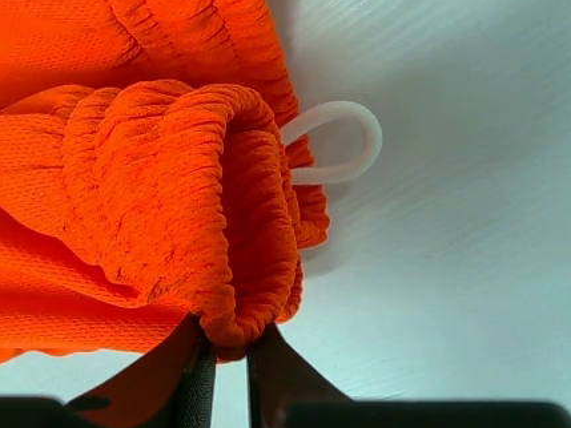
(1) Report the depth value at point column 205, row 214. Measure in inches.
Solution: Approximately 5.4 inches.
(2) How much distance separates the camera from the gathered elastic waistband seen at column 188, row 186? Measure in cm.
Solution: Approximately 13.9 centimeters.
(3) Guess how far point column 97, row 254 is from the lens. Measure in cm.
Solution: Approximately 16.2 centimeters.
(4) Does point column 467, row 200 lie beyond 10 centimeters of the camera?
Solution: Yes.
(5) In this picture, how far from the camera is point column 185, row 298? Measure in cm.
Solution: Approximately 13.7 centimeters.
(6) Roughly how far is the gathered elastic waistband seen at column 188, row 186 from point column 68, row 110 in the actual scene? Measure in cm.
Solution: Approximately 6.3 centimeters.
